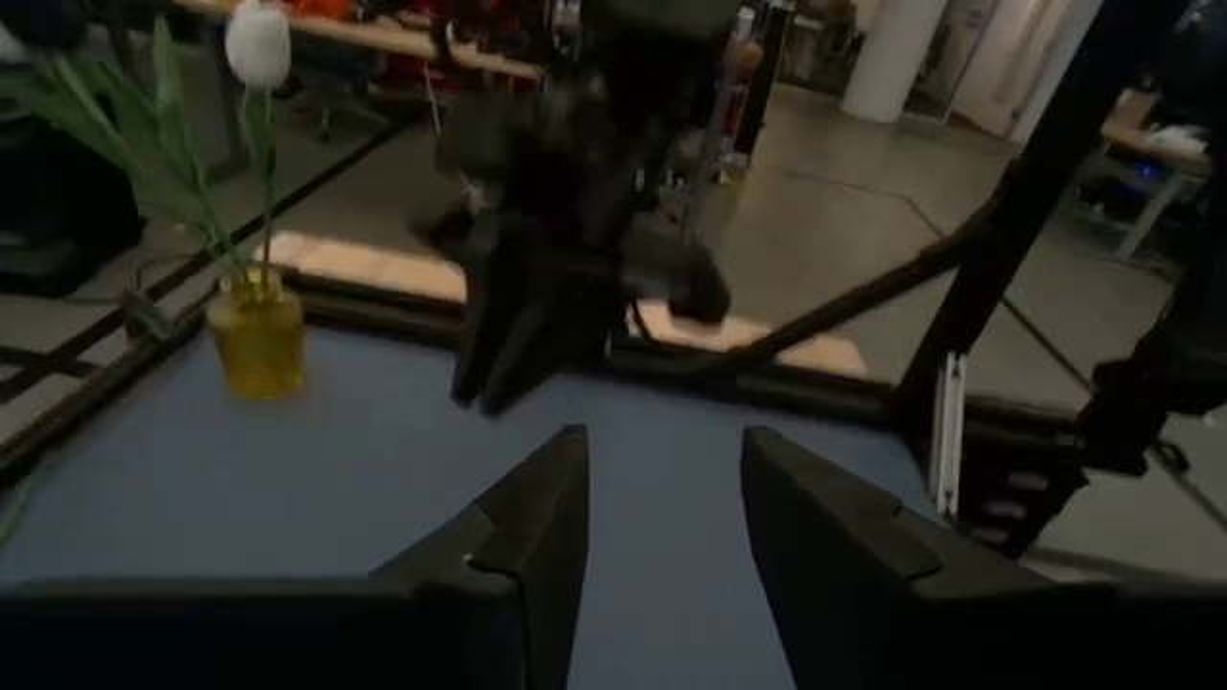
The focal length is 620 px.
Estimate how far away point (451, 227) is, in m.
0.337
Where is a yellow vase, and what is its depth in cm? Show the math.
Pixel: (254, 313)
Edge pixels: (255, 269), (255, 397)
Size in pixels = 397 - 269 = 128 px
Physical size ≈ 11.1 cm
Depth = focal length · physical size / size in pixels = 620 · 11.1 / 128 = 53.8 cm
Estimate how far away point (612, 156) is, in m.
0.287
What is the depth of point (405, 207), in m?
2.876
